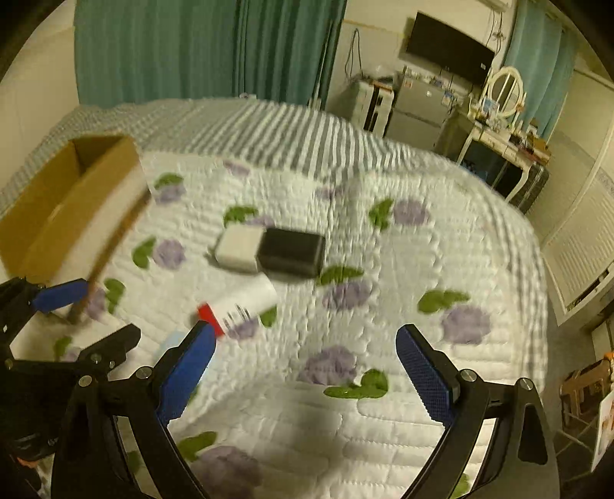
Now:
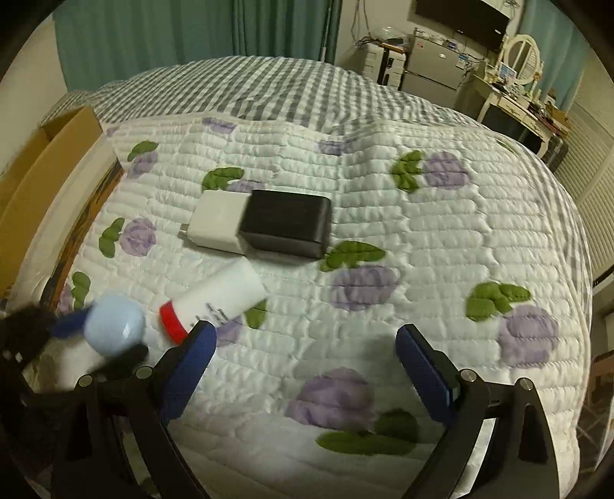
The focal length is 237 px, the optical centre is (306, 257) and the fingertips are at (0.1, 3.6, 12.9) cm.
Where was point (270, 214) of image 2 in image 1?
[279, 245]
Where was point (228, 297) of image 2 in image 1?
[252, 301]
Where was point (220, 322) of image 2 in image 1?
[245, 320]
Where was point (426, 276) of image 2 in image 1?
[391, 287]
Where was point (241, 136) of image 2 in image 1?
[255, 181]
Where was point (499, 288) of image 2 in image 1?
[445, 293]
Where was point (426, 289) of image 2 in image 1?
[391, 295]
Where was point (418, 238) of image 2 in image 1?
[387, 262]
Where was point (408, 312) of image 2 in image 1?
[378, 310]
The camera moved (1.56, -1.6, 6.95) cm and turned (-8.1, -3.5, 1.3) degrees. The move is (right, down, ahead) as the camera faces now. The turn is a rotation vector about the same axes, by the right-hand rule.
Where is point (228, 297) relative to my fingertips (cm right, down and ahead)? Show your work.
In image 1: (252, 301)
Lens distortion: small
With the camera's turn undone = (252, 301) rotated by (8.1, 3.5, -1.3) degrees = (268, 268)
Parallax in x = 268 - 228 = 40 px
Pixels from centre = 268 - 306 = -38 px
Depth = (focal length * move right - pixels from centre * move ahead) / parallax = (237 * 1.56 - (-38) * 6.95) / 40 = (369.72 - (-264.1)) / 40 = 633.82 / 40 = 15.8 cm
Right of the camera ~ -5.4 cm
Down from the camera ~ 2.8 cm
From the fingertips = (right, down, depth) - fingertips = (-5.4, 2.8, 15.8) - (0.1, 3.6, 12.9) = (-5.5, -0.8, 2.9) cm
Between the fingers? no
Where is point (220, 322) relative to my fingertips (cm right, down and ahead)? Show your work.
In image 1: (245, 320)
Lens distortion: small
With the camera's turn undone = (245, 320) rotated by (8.1, 3.5, -1.3) degrees = (263, 286)
Parallax in x = 263 - 220 = 43 px
Pixels from centre = 263 - 306 = -43 px
Depth = (focal length * move right - pixels from centre * move ahead) / parallax = (237 * 1.56 - (-43) * 6.95) / 43 = (369.72 - (-298.85)) / 43 = 668.57 / 43 = 15.5 cm
Right of the camera ~ -6.1 cm
Down from the camera ~ 4.6 cm
From the fingertips = (right, down, depth) - fingertips = (-6.1, 4.6, 15.5) - (0.1, 3.6, 12.9) = (-6.2, 1.0, 2.6) cm
Between the fingers? no
